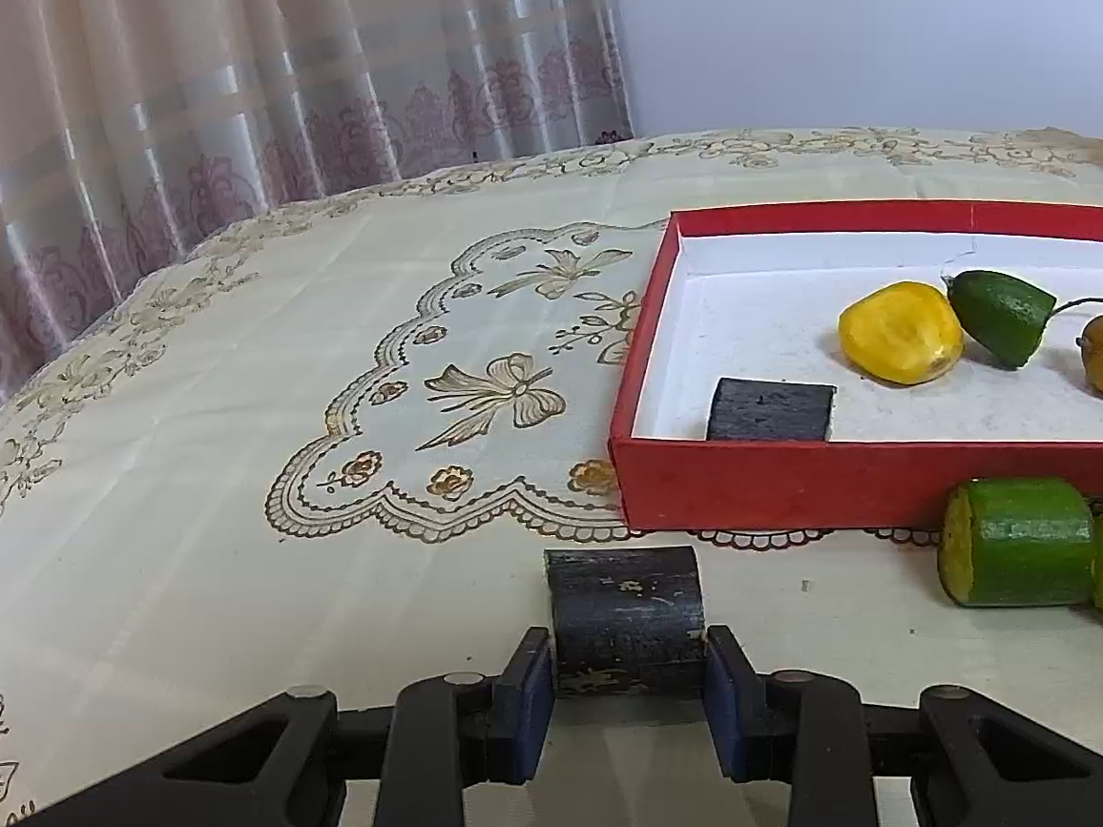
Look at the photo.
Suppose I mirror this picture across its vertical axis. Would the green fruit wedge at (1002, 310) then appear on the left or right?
Left.
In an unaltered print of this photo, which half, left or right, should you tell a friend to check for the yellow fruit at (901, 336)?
Right.
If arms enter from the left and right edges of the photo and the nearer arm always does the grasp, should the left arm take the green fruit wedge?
No.
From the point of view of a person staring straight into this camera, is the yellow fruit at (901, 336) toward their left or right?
Left.
